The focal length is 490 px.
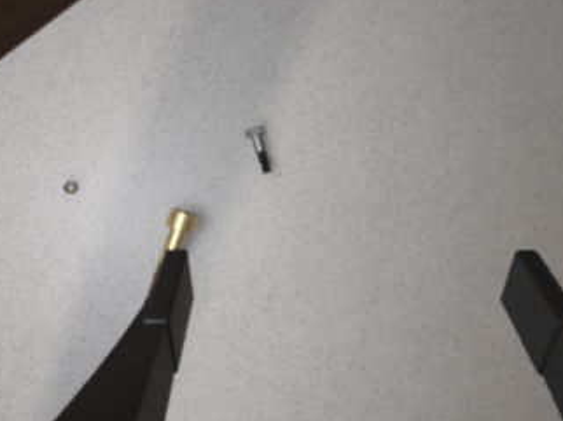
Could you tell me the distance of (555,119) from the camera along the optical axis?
1.477 ft

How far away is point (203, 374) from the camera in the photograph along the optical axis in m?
0.426

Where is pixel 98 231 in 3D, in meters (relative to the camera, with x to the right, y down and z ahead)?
(-0.154, 0.017, 0.414)

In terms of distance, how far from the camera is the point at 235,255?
0.425 meters

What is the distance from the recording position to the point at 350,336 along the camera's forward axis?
438 mm

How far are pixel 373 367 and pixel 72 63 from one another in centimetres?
36.9

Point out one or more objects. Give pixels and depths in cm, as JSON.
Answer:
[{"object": "bolt", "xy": [259, 147], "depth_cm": 41.2}]

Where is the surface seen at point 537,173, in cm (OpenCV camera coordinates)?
(23.6, -3.4, 45.0)

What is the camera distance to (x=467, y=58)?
440 mm

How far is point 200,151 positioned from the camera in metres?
0.419

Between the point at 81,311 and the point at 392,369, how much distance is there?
0.272 metres

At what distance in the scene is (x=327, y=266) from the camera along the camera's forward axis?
17.07 inches

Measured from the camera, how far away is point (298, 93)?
426 millimetres
